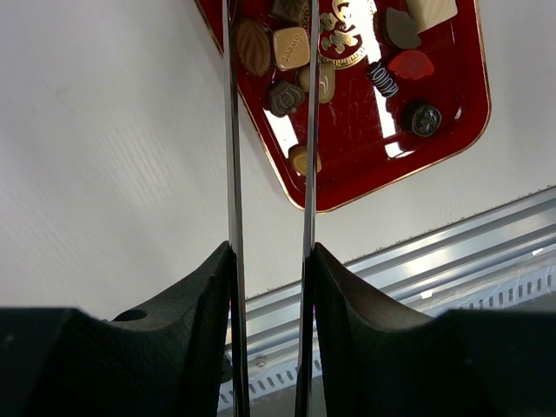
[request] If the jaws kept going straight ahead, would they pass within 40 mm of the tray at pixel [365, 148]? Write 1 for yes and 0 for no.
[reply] 0
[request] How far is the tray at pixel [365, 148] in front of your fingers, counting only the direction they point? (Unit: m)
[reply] Approximately 0.131 m
